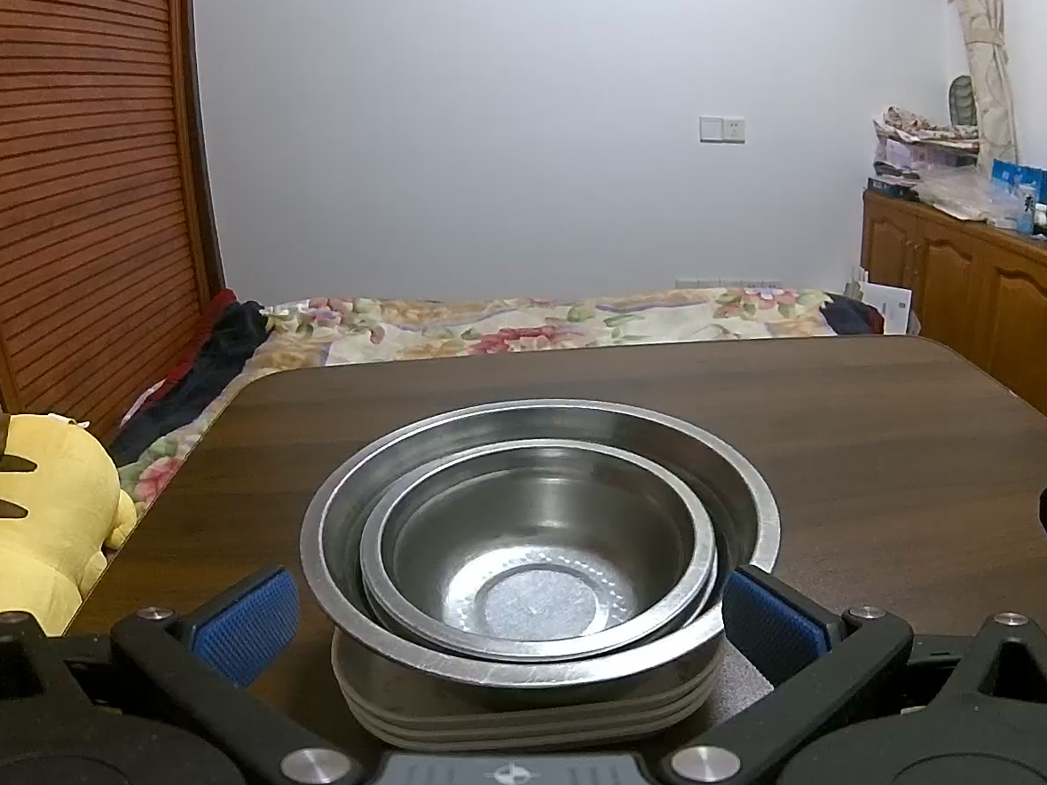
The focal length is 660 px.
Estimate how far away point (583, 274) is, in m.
2.23
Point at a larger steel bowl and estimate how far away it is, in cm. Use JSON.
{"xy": [738, 498], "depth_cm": 23.5}
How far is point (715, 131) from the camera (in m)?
2.01
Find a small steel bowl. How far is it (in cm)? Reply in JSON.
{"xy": [507, 550], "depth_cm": 28.0}
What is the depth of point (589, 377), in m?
0.51
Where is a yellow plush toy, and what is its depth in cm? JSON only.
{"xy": [13, 522], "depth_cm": 52.2}
